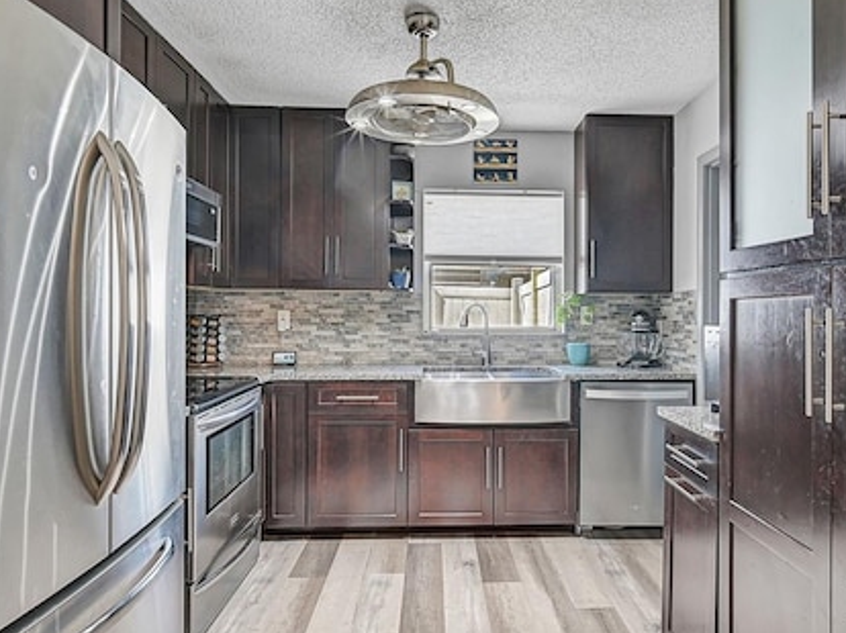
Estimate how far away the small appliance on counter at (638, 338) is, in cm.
404.7
